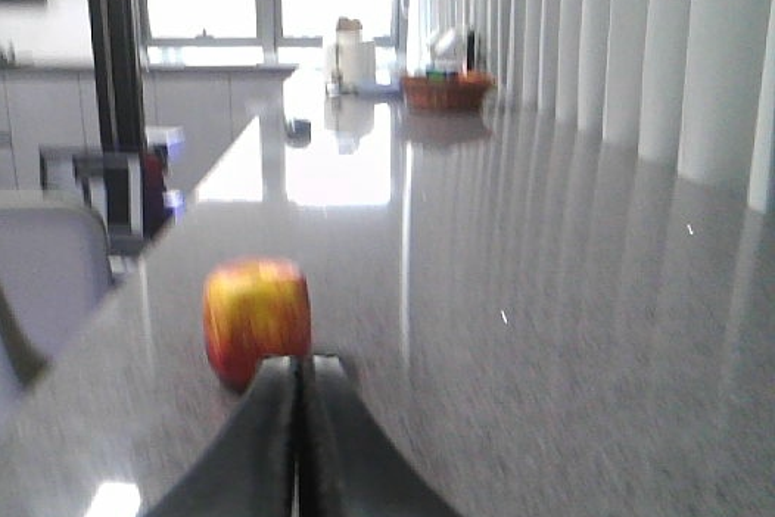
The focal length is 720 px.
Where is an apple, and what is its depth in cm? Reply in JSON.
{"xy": [255, 304], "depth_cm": 42.1}
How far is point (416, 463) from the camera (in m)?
0.369
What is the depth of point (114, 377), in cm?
46.2
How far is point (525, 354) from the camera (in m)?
0.489
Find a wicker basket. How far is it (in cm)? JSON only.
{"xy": [461, 93], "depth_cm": 169.2}
